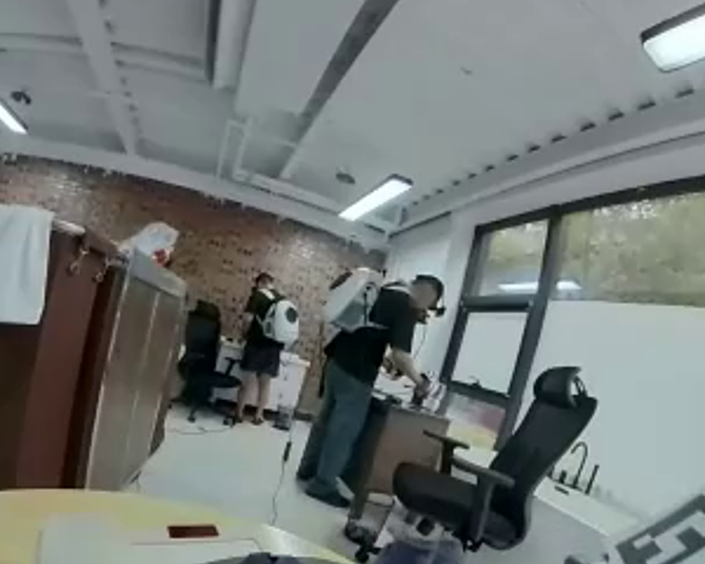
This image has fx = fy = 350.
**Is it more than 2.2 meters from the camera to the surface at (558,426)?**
no

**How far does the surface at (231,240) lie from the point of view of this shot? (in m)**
approx. 4.04 meters

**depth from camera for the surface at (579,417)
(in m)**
approx. 1.23 meters

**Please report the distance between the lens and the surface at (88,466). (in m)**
approx. 0.71 meters

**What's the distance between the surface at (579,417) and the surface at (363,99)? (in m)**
approx. 2.55 meters

